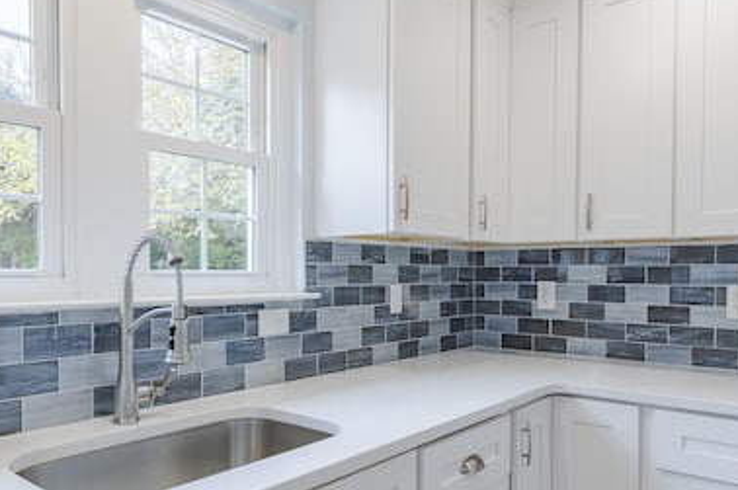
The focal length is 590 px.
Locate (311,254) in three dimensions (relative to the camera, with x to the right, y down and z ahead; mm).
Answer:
(-206, 40, 2062)

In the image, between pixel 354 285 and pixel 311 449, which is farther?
pixel 354 285

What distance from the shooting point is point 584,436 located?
1.92 m

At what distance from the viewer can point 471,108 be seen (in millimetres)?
2288

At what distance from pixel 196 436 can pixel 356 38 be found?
1347mm

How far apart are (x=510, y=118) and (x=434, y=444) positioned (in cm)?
153

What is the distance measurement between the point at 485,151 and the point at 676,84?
2.17 ft

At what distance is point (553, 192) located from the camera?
94.7 inches

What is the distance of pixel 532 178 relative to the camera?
2.45 meters

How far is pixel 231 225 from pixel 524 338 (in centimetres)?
154

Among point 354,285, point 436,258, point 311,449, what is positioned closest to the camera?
point 311,449

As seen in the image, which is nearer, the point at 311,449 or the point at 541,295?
the point at 311,449

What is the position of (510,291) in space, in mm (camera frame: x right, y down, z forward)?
(660, 231, 2828)

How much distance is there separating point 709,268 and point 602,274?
0.39m

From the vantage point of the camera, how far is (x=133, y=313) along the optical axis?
1.49 meters

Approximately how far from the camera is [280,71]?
2.03 metres

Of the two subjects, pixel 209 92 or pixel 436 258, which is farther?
pixel 436 258

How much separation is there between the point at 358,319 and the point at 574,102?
3.84 ft

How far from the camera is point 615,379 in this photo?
206 centimetres

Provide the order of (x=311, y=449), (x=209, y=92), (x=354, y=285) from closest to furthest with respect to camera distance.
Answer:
(x=311, y=449) < (x=209, y=92) < (x=354, y=285)

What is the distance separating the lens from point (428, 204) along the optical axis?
205 centimetres

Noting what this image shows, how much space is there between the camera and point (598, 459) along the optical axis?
188 centimetres

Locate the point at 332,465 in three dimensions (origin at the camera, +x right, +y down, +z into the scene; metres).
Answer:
(-0.07, 0.43, 1.10)
